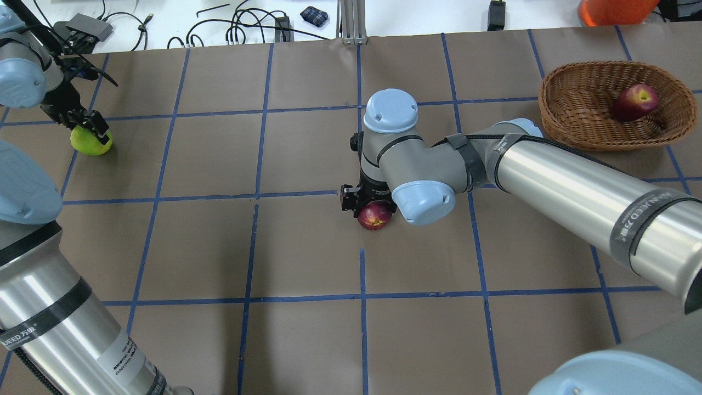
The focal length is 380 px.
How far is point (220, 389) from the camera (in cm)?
72.7
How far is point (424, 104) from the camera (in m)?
0.98
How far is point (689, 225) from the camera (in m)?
0.29
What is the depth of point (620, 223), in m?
0.33
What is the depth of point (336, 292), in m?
0.80
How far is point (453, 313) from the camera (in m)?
0.77
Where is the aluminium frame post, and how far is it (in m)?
(351, 22), 0.999 m
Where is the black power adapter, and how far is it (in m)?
(496, 10), 1.171 m
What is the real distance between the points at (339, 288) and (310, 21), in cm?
87.0
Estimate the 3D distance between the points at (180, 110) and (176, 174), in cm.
18.7
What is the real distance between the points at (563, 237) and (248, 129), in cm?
77.8
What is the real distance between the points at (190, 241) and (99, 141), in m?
0.34
